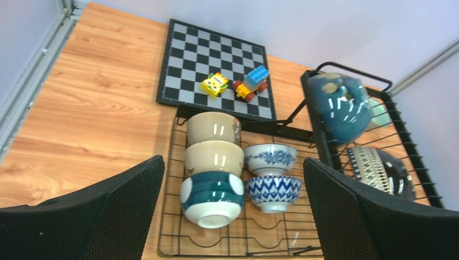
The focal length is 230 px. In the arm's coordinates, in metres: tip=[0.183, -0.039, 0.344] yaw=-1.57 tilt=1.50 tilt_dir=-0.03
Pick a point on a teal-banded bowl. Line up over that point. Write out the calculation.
Teal-banded bowl: pixel (210, 192)
Where the gripper would land: (165, 246)
Offset right in the picture ≈ 0.043 m
Offset up in the picture ≈ 0.064 m
Picture right, in the arm's axes = (cos(yaw), sin(yaw)) = (cos(-1.57), sin(-1.57)) = (0.001, -1.000)
Picture up, in the arm's axes = (-sin(yaw), cos(yaw)) = (1.000, 0.001)
Move = offset right · picture right + offset up · picture up = 0.043 · (0.001, -1.000) + 0.064 · (1.000, 0.001) = (0.064, -0.043) m
Goal = tip + move = (0.183, -0.039) + (0.064, -0.043) = (0.247, -0.082) m
Distance to move = √(0.064² + (-0.043)²) = 0.077 m
Lined up already (within 0.02 m)? 0.077 ≥ 0.02, so no
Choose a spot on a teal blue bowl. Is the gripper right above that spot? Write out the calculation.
Teal blue bowl: pixel (338, 108)
Where the gripper would land: (165, 246)
Offset right in the picture ≈ 0.170 m
Offset up in the picture ≈ 0.142 m
Picture right, in the arm's axes = (cos(yaw), sin(yaw)) = (cos(-1.57), sin(-1.57)) = (0.001, -1.000)
Picture up, in the arm's axes = (-sin(yaw), cos(yaw)) = (1.000, 0.001)
Move = offset right · picture right + offset up · picture up = 0.170 · (0.001, -1.000) + 0.142 · (1.000, 0.001) = (0.142, -0.170) m
Goal = tip + move = (0.183, -0.039) + (0.142, -0.170) = (0.325, -0.209) m
Distance to move = √(0.142² + (-0.170)²) = 0.222 m
Lined up (within 0.02 m)? 0.222 ≥ 0.02, so no
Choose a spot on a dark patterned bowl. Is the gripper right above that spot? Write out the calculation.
Dark patterned bowl: pixel (379, 168)
Where the gripper would land: (165, 246)
Offset right in the picture ≈ 0.205 m
Offset up in the picture ≈ 0.058 m
Picture right, in the arm's axes = (cos(yaw), sin(yaw)) = (cos(-1.57), sin(-1.57)) = (0.001, -1.000)
Picture up, in the arm's axes = (-sin(yaw), cos(yaw)) = (1.000, 0.001)
Move = offset right · picture right + offset up · picture up = 0.205 · (0.001, -1.000) + 0.058 · (1.000, 0.001) = (0.058, -0.205) m
Goal = tip + move = (0.183, -0.039) + (0.058, -0.205) = (0.241, -0.244) m
Distance to move = √(0.058² + (-0.205)²) = 0.213 m
Lined up (within 0.02 m)? 0.213 ≥ 0.02, so no
